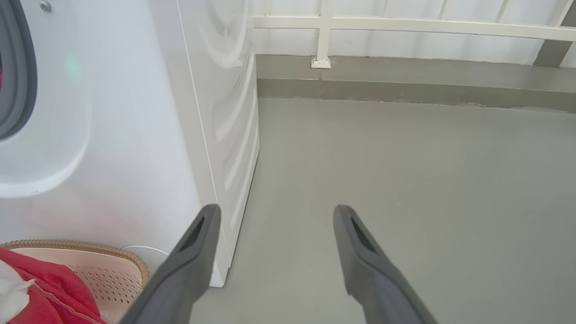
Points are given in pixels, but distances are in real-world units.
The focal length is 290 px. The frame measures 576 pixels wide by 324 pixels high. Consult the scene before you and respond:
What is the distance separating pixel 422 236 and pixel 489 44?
3.099ft

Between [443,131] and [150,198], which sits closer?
[150,198]

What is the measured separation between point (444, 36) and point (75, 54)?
121.7cm

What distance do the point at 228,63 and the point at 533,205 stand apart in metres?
0.702

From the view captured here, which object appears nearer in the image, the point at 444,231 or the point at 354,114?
the point at 444,231

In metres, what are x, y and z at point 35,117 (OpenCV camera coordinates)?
(-0.269, -0.048, 0.280)

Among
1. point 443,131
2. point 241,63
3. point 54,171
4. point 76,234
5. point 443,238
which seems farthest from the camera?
point 443,131

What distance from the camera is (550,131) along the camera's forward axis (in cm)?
86.5

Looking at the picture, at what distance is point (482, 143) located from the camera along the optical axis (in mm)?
816

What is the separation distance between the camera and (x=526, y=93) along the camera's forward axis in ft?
3.181

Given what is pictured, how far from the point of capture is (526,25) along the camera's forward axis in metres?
0.970

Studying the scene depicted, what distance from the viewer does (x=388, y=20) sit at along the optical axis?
0.945 metres

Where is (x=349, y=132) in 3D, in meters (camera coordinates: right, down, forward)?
(0.177, -0.085, 0.856)

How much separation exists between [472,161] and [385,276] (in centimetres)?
82.0

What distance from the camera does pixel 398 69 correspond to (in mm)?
1077

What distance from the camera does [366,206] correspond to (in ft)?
2.083

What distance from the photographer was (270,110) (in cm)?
95.8

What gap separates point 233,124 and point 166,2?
248mm

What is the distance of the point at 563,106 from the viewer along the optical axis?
97.2cm

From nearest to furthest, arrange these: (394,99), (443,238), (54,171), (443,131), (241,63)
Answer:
(54,171) < (241,63) < (443,238) < (443,131) < (394,99)

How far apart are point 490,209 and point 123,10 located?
73.2 centimetres

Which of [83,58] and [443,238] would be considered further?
[443,238]

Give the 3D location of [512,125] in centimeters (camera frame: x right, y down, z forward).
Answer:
(66.3, -10.7, 88.2)
